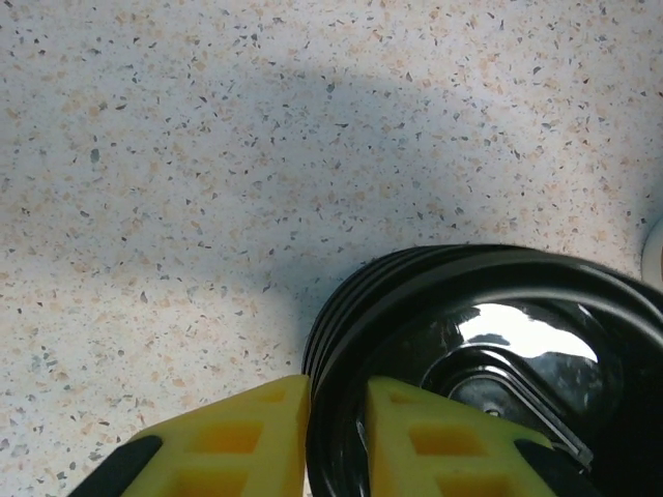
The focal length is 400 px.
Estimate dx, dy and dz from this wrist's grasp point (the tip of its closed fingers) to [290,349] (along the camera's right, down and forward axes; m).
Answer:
(-0.017, 0.004, 0.059)

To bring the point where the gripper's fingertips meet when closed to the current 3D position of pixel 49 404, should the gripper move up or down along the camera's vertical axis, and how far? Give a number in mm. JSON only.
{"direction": "down", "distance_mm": 21}

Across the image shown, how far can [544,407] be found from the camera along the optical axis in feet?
0.35

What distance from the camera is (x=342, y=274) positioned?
15.7 centimetres

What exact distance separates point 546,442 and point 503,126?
0.14 m

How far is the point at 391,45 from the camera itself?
0.17m

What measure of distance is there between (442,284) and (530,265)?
0.02 meters

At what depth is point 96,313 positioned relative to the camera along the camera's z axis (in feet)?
0.48

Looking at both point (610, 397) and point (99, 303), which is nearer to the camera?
point (610, 397)

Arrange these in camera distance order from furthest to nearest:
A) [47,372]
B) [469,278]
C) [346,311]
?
[47,372], [346,311], [469,278]

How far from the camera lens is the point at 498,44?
0.17 metres

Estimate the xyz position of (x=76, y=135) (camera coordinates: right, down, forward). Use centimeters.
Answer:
(-9.7, -4.3, 15.2)

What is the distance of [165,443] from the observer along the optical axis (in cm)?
6.2

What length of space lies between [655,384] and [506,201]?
8.9 centimetres

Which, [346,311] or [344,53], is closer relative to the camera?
[346,311]

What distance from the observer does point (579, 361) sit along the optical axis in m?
0.10

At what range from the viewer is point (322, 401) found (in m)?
0.09

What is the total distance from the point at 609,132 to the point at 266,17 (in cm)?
15.7

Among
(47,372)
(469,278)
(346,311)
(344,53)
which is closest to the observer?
(469,278)

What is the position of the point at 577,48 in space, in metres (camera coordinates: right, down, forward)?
(0.111, -0.090, 0.179)

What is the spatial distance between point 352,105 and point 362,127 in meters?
0.01

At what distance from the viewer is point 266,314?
153mm

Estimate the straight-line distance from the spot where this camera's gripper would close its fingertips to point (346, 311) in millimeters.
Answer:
28

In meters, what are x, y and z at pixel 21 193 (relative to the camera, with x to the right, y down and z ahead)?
(-0.115, -0.020, 0.148)

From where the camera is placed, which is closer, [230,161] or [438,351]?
[438,351]

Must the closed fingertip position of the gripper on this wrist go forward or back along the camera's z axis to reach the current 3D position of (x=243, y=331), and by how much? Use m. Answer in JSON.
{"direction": "forward", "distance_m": 0.058}

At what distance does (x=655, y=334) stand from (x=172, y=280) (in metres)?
0.14
